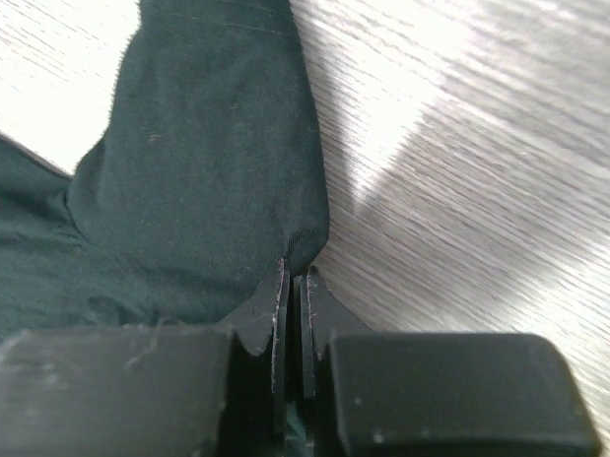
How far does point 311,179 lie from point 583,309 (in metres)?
0.104

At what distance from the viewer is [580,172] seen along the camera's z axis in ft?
0.389

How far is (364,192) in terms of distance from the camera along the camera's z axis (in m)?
0.146

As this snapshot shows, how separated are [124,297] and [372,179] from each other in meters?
0.146

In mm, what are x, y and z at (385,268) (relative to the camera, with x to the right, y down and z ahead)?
(32, 16, 151)

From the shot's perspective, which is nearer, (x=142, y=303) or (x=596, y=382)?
(x=596, y=382)

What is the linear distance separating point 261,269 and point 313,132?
0.061 meters

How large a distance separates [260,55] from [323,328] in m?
0.107

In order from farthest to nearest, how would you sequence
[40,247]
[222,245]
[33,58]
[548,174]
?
[40,247], [33,58], [222,245], [548,174]

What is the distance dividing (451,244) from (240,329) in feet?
0.292

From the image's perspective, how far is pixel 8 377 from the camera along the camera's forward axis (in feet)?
0.104

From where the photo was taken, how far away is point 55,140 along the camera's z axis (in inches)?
7.87

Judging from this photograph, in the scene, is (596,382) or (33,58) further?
(33,58)

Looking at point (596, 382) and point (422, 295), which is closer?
point (596, 382)

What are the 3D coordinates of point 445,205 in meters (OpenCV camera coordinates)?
(0.050, -0.008, 0.136)

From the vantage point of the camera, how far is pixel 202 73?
0.153 metres

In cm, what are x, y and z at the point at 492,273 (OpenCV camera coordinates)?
(6.6, 1.6, 13.6)

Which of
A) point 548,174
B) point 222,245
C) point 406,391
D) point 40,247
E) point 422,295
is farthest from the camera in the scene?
point 40,247

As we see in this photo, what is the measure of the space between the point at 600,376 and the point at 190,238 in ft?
0.545

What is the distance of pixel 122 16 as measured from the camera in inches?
6.50

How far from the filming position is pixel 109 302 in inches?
8.27

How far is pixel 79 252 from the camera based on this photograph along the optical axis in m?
0.207

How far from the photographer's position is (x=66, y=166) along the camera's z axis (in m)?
0.202
